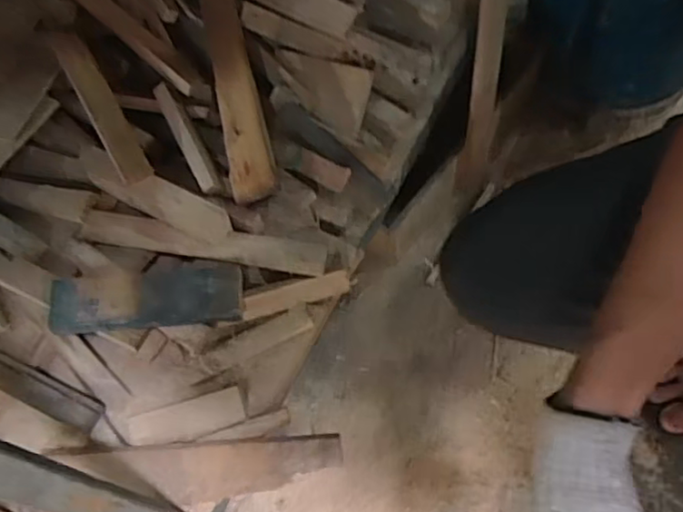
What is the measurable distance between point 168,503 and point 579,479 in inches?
14.25

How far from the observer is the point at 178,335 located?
1.945ft

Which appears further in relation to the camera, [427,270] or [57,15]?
[427,270]

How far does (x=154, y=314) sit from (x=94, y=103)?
0.221 meters

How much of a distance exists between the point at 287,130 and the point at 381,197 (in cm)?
12.1

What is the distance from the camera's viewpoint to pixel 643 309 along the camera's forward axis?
1.143 feet

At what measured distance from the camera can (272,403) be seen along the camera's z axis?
59.7cm

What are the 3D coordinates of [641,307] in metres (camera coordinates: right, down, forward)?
(0.164, 0.028, 0.349)

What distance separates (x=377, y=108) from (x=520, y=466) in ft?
1.399

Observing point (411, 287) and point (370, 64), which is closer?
point (370, 64)

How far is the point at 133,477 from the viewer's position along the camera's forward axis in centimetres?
54.9

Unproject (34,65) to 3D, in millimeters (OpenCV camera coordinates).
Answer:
(-295, -183, 614)

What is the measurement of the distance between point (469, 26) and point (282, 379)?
0.465 meters

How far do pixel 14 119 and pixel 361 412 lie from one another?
1.585ft

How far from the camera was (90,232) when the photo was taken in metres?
0.637

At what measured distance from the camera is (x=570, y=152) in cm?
89.2

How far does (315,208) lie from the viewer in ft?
2.201

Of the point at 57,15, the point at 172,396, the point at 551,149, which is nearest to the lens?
the point at 172,396

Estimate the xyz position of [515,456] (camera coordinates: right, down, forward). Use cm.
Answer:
(19.4, 22.3, 71.1)

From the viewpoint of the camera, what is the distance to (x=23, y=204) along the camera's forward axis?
0.663 m

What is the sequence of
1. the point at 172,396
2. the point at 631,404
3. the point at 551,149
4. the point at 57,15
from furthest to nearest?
the point at 551,149, the point at 57,15, the point at 172,396, the point at 631,404

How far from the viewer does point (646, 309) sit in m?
0.348

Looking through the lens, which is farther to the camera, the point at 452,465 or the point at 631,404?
the point at 452,465
